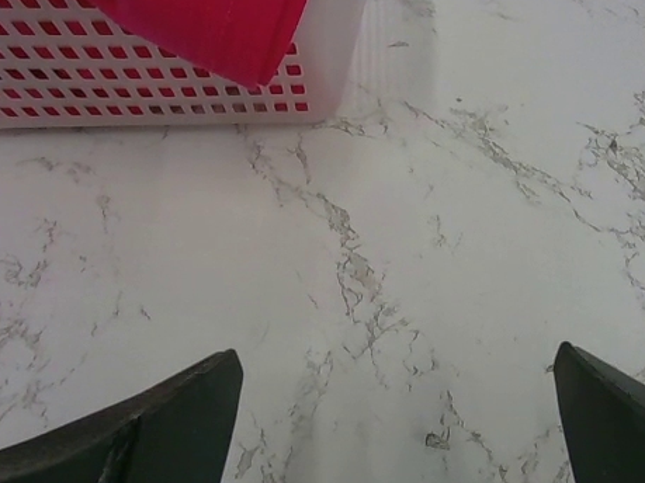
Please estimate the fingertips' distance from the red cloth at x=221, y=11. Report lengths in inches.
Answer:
I estimate 4.9 in.
